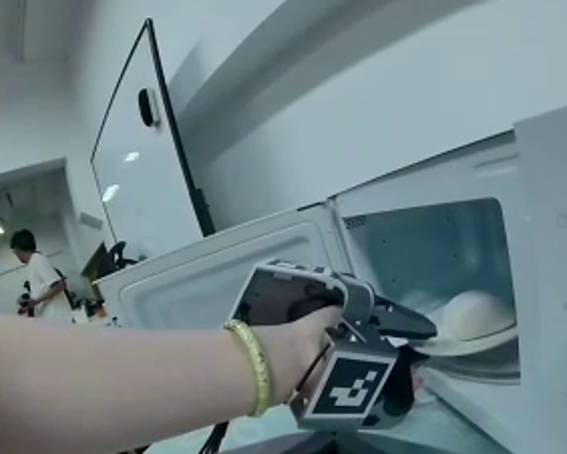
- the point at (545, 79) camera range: 0.427 meters
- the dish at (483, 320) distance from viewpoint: 0.269 meters
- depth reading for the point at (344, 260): 0.423 meters
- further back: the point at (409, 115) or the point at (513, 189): the point at (409, 115)
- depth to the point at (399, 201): 0.255 meters
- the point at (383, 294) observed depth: 0.427 meters
